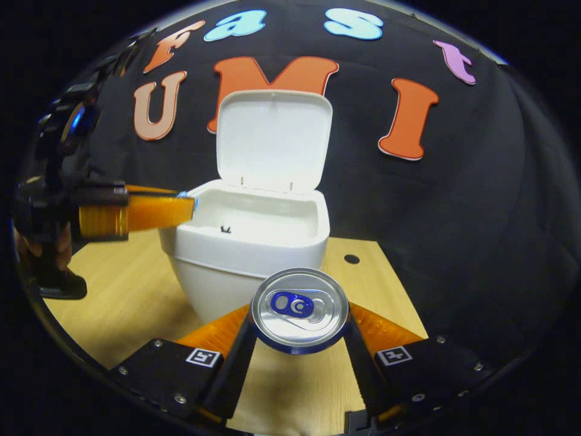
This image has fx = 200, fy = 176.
(1) closer to camera: the bin located at [246, 267] or pixel [186, 309]?
Solution: It's the bin located at [246, 267].
(2) Checking: how far is pixel [318, 245] from my camera right now? Answer in cm.
Solution: Depth: 18.0 cm.
(3) is the pop can located at [299, 310] closer than 4.6 cm to the camera
Yes or no?
Solution: No
(4) How far back from the lens is pixel [239, 178]? Answer in cm.
Solution: Somewhere near 33.4 cm.
(5) Pixel [441, 116] or pixel [448, 193], farther from camera?
Solution: Pixel [448, 193], I'd say.
